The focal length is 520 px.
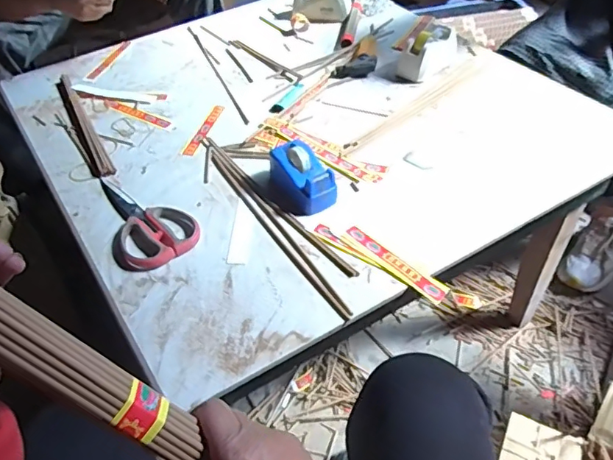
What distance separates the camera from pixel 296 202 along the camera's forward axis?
2.214 feet

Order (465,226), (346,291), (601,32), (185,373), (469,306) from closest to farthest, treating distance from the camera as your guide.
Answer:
(185,373) < (346,291) < (465,226) < (601,32) < (469,306)

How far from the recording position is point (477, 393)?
52.4cm

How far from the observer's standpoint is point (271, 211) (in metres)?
0.691

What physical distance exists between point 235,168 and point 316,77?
271mm

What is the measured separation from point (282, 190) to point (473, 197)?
251 mm

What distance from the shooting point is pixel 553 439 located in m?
0.690

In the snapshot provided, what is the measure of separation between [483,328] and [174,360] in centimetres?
73.7

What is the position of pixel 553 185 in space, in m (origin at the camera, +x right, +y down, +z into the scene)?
(0.323, -0.057, 0.723)

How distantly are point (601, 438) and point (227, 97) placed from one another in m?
0.735

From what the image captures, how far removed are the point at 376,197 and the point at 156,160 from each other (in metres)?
0.328

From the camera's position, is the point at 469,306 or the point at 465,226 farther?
the point at 469,306

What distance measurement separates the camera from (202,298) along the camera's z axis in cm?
59.1

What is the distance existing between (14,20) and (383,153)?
817 millimetres

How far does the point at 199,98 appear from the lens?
2.930 feet

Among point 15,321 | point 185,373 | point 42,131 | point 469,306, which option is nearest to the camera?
point 15,321

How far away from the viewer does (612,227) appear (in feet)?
3.682

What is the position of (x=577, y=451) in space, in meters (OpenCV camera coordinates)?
(0.343, 0.284, 0.683)

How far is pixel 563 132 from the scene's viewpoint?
79.7 centimetres

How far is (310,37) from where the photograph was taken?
1.041m

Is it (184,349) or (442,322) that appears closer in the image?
(184,349)

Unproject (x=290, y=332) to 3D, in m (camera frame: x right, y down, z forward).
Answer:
(-0.018, 0.111, 0.559)

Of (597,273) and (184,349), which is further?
(597,273)
